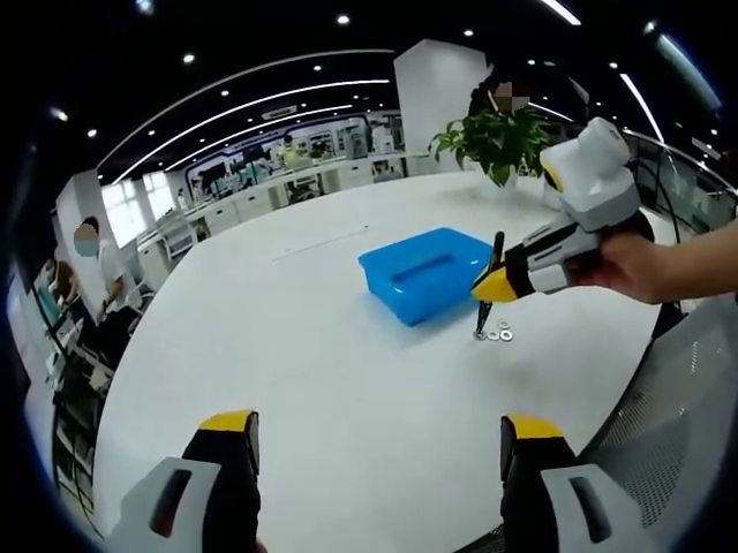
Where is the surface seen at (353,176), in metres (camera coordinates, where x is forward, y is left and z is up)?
(2.490, 0.325, 1.359)

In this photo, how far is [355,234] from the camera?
553 mm

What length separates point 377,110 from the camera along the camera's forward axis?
436.5cm

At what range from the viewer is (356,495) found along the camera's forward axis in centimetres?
14.3

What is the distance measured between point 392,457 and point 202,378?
0.886 ft

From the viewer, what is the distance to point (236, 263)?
0.55 metres

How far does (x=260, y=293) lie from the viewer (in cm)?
40.5

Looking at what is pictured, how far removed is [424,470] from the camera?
0.16m

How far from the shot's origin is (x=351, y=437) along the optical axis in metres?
0.19

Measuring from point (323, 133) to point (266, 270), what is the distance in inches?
211.04

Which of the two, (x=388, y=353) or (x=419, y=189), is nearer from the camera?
(x=388, y=353)

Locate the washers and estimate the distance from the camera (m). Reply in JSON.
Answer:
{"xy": [504, 335], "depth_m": 0.255}

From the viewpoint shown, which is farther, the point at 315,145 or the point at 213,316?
the point at 315,145

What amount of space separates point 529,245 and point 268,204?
103.80 inches

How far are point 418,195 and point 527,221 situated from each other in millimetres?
393

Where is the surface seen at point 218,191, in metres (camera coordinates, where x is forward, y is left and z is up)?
(3.956, 3.490, 2.251)

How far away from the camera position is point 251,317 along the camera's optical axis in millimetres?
349

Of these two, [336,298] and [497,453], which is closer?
[497,453]
